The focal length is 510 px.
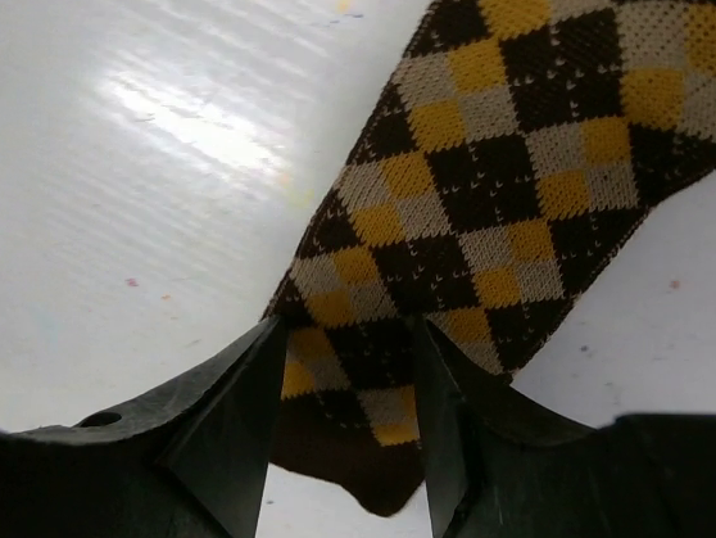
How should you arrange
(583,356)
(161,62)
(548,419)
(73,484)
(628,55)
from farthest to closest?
(583,356) → (161,62) → (628,55) → (548,419) → (73,484)

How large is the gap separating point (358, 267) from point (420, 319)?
0.023 metres

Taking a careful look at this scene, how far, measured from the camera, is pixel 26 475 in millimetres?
44

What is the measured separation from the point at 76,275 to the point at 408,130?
0.117 m

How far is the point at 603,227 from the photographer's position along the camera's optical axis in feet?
0.426

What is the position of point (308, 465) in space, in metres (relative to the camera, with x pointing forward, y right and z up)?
(0.174, -0.017, -0.068)

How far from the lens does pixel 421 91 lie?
0.394 feet

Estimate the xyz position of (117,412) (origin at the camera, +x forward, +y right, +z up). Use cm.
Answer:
(8.1, -3.8, -2.3)

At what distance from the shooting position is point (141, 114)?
140 mm

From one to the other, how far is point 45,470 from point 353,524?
174mm

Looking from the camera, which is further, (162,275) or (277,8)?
(162,275)

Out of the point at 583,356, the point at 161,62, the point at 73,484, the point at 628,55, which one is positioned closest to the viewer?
the point at 73,484

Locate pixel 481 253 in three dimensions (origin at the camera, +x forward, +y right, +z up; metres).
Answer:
(0.135, 0.033, 0.004)

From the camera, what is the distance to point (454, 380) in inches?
3.70

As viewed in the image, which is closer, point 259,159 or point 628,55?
point 628,55

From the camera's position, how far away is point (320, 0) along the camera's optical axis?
0.124 m

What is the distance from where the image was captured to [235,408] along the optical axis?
0.314 ft

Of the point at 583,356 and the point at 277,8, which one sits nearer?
the point at 277,8

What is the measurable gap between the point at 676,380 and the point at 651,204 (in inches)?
2.58

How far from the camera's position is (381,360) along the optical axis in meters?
0.154

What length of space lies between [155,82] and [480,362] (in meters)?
0.121

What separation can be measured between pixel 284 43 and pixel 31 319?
12.7cm

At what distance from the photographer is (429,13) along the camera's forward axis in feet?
0.380
